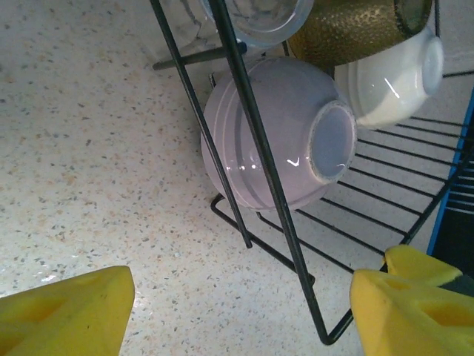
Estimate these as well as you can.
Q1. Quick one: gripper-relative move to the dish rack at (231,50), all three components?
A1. left 0.3 cm, then up 6.8 cm, then forward 2.5 cm

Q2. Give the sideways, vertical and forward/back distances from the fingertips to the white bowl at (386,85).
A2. right 12.0 cm, then up 3.3 cm, then forward 18.2 cm

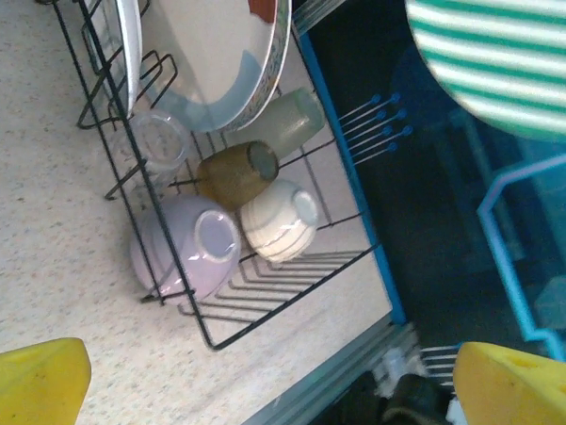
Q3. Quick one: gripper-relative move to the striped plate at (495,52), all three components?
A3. right 16.4 cm, then up 6.5 cm, then forward 23.0 cm

